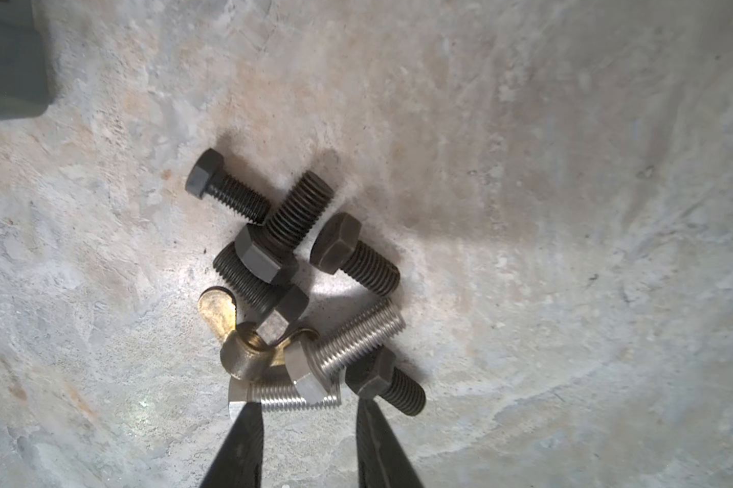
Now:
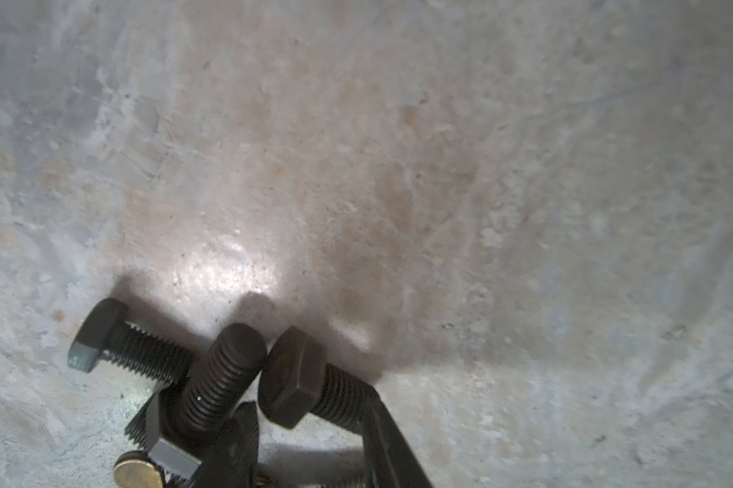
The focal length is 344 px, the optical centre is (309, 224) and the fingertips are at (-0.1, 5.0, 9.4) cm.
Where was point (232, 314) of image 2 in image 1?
[305, 167]
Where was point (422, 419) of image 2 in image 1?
[449, 264]
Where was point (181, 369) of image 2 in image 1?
[262, 211]
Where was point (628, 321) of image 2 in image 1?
[610, 163]
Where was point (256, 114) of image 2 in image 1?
out of view
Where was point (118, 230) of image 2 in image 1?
[227, 95]
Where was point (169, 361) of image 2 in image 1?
[254, 203]
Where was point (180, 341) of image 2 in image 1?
[262, 192]
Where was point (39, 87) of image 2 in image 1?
out of view
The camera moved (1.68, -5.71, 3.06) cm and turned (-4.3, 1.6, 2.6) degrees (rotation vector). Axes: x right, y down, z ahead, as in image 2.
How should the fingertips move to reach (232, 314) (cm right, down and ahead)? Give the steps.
In image 1: (305, 167)
Lens distortion: small
Corrected for the turn = (305, 167) rotated by (4.3, -1.6, -2.6) degrees = (292, 141)
Parallax in y = 141 - 314 = -173 px
Pixels from centre = 141 - 224 = -83 px
Depth = (focal length * move down - pixels from centre * move ahead) / parallax = (344 * (-5.71) - (-83) * 3.06) / (-173) = (-1964.24 - (-253.98)) / (-173) = -1710.26 / (-173) = 9.9 cm
Right of the camera ~ -2.2 cm
Down from the camera ~ 2.4 cm
Offset = (right, down, depth) - fingertips = (-2.2, 2.4, 9.9) - (-0.1, 5.0, 9.4) = (-2.1, -2.6, 0.5) cm
Is that point where the fingertips would close? no
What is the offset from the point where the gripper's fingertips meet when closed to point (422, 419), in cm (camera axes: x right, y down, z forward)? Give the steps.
In image 1: (449, 264)
Lens distortion: small
Corrected for the turn = (449, 264) rotated by (4.3, -1.6, -2.6) degrees = (438, 232)
Parallax in y = 232 - 419 = -187 px
Pixels from centre = 232 - 224 = 8 px
Depth = (focal length * move down - pixels from centre * move ahead) / parallax = (344 * (-5.71) - 8 * 3.06) / (-187) = (-1964.24 - 24.48) / (-187) = -1988.72 / (-187) = 10.6 cm
Right of the camera ~ 3.5 cm
Down from the camera ~ 5.6 cm
Offset = (right, down, depth) - fingertips = (3.5, 5.6, 10.6) - (-0.1, 5.0, 9.4) = (3.6, 0.6, 1.2) cm
Is that point where the fingertips would close? maybe
